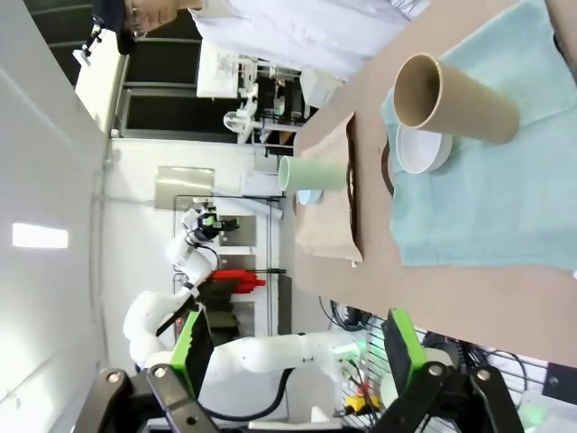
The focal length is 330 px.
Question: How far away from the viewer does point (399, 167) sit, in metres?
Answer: around 0.586 m

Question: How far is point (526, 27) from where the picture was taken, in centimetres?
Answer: around 28.9 cm

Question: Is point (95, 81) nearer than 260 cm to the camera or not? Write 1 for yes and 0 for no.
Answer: 0

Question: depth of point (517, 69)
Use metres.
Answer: around 0.326 m

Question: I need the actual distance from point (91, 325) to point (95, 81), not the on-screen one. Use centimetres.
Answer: around 299.0 cm

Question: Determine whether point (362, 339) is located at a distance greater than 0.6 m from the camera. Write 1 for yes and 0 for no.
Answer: 1

